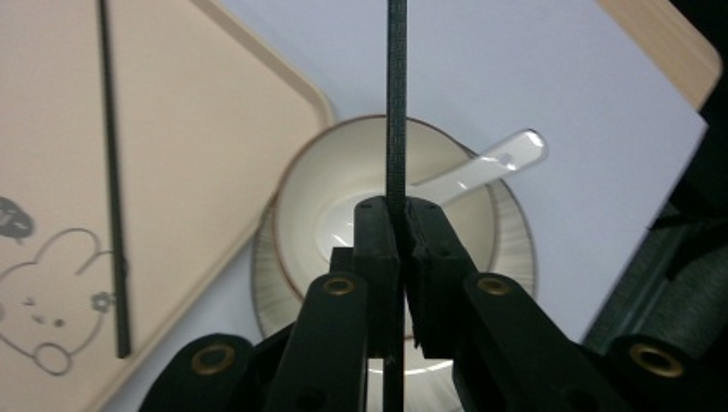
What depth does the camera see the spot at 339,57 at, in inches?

10.6 inches

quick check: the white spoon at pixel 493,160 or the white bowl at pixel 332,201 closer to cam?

the white spoon

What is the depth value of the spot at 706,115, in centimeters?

63.0 centimeters

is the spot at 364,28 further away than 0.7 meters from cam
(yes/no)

no

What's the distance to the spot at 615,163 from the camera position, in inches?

11.9 inches

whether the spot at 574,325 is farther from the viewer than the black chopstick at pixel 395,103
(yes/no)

yes

